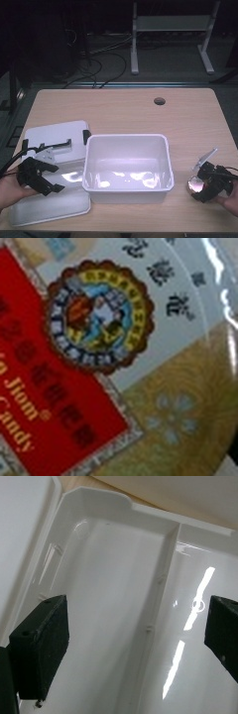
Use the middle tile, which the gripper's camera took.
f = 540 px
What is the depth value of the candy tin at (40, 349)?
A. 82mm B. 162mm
A. 82mm

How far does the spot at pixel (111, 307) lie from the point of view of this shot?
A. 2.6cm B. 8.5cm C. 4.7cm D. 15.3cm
B. 8.5cm

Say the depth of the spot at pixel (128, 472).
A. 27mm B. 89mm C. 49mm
B. 89mm

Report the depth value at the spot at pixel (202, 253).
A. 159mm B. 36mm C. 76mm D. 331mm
C. 76mm

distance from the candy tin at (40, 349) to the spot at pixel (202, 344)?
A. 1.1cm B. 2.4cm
B. 2.4cm

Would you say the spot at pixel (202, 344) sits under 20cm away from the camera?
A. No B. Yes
B. Yes

